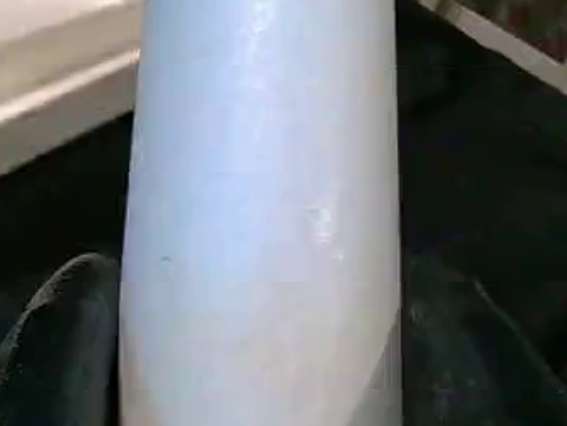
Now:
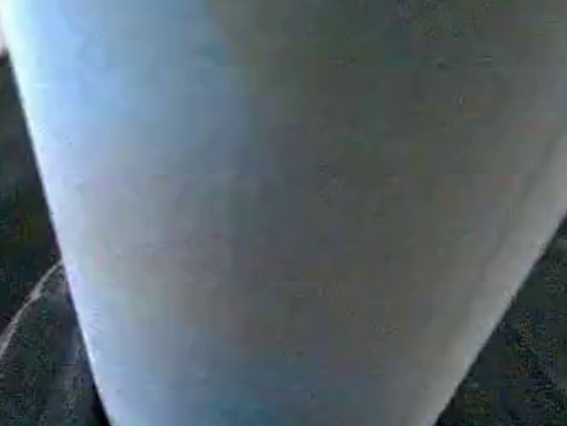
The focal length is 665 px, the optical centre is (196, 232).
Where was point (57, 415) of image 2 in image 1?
on the gripper
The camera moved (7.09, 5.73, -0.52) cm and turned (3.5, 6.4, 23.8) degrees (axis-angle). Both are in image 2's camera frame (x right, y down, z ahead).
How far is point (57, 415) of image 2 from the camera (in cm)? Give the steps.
Same point in image 1: it moves with the camera, so can't triangulate
Depth by eye ≈ 6.9 cm
